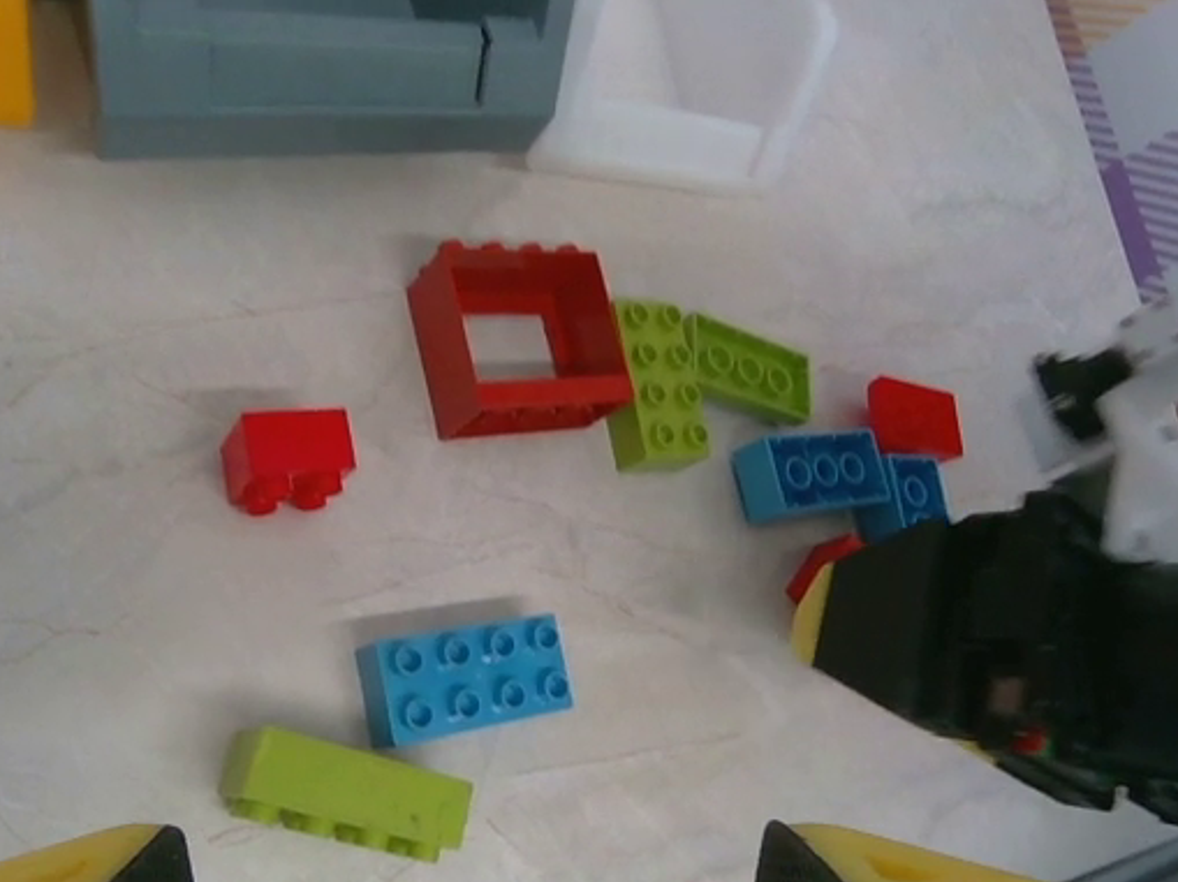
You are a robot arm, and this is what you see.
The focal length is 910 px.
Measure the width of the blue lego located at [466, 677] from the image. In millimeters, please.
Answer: About 31 millimeters.
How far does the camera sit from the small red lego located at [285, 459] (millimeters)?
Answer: About 258 millimeters.
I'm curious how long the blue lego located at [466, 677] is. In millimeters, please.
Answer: About 66 millimeters.
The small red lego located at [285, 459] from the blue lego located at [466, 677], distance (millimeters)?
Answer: About 85 millimeters.
